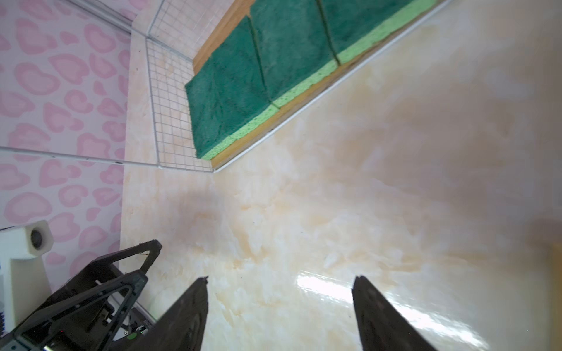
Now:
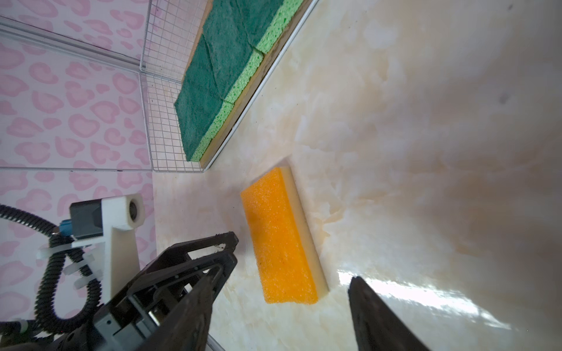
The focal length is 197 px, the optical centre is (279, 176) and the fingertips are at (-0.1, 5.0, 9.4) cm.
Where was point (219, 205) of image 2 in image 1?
[231, 215]
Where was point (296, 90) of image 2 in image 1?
[372, 114]
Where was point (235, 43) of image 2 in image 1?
[305, 41]
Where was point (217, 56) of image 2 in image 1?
[270, 48]
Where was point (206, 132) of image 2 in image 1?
[234, 132]
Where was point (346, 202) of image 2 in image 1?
[428, 254]
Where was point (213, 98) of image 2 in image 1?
[256, 96]
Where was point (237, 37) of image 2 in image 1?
[310, 35]
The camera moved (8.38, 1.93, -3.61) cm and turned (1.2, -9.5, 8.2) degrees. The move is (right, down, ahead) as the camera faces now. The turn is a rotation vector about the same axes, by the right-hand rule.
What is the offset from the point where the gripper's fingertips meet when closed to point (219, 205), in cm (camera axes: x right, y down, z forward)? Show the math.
Match in image 1: (231, 215)
Lens distortion: small
Corrected for the turn = (231, 215) rotated by (-1.2, 9.5, -8.2) degrees = (270, 222)
Disparity in x = 270 - 219 = 51 px
Pixels from centre = 270 - 279 = -9 px
Depth = (focal length * move right - pixels from centre * move ahead) / disparity = (197 * 8.38 - (-9) * (-3.61)) / 51 = (1650.86 - 32.49) / 51 = 1618.37 / 51 = 31.7 cm
Right of the camera ~ -9.6 cm
Down from the camera ~ 4.4 cm
From the fingertips = (right, down, depth) - fingertips = (-9.6, 4.4, 31.7) - (-0.1, 5.0, 9.4) = (-9.5, -0.6, 22.3) cm
Would the fingertips close on that exact spot? no
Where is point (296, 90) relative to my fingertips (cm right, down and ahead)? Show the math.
Match in image 1: (372, 114)
Lens distortion: small
Corrected for the turn = (372, 114) rotated by (-1.2, 9.5, -8.2) degrees = (404, 97)
Disparity in x = 404 - 296 = 108 px
Pixels from centre = 404 - 279 = 125 px
Depth = (focal length * move right - pixels from centre * move ahead) / disparity = (197 * 8.38 - 125 * (-3.61)) / 108 = (1650.86 - (-451.25)) / 108 = 2102.11 / 108 = 19.5 cm
Right of the camera ~ 1.7 cm
Down from the camera ~ -8.0 cm
From the fingertips = (right, down, depth) - fingertips = (1.7, -8.0, 19.5) - (-0.1, 5.0, 9.4) = (1.8, -13.0, 10.1) cm
Would the fingertips close on that exact spot? no
